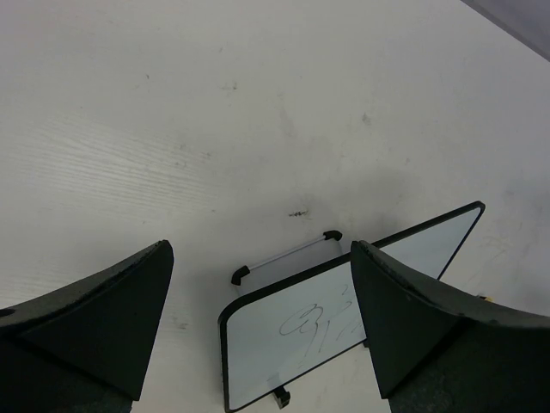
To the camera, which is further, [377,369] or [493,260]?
[493,260]

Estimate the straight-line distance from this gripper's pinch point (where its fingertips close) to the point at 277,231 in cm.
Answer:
27.2

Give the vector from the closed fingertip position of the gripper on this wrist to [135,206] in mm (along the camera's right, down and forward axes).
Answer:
(-140, -21, 204)

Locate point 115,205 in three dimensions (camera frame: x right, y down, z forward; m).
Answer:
(-0.162, -0.005, 0.345)

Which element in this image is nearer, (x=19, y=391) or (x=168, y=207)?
(x=19, y=391)

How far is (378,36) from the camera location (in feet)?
1.61

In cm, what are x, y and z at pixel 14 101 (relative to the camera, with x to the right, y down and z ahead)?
(-24.1, -10.1, 31.0)

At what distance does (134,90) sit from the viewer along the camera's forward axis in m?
0.35

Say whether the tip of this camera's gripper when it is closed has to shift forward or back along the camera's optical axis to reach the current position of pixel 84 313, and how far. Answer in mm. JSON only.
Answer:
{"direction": "back", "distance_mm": 68}

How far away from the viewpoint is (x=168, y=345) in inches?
14.28

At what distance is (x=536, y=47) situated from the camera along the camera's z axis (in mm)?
654

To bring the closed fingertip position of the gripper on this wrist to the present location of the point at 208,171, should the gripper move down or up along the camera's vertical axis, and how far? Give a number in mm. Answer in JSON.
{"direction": "up", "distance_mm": 61}

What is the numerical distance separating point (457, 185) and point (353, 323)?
0.33m

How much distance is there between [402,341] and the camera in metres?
0.09

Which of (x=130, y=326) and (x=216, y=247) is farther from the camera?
(x=216, y=247)

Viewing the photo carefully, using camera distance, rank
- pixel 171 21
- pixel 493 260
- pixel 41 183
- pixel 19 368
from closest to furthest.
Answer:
pixel 19 368 < pixel 41 183 < pixel 171 21 < pixel 493 260

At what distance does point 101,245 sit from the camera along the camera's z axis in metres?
0.34

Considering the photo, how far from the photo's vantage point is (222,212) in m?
0.39

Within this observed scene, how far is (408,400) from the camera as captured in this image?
0.294 ft

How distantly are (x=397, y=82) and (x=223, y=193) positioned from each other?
1.046 feet

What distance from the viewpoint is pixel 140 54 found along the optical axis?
0.35 metres

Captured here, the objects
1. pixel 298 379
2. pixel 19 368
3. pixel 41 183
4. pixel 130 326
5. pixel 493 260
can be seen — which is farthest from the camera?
pixel 493 260

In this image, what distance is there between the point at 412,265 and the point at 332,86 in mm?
258

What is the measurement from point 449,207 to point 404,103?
0.18 meters

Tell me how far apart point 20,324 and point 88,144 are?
0.32 m

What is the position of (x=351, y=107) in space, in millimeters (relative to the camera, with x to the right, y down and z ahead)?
(108, -143, 469)

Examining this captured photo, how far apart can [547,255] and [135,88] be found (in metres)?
0.78
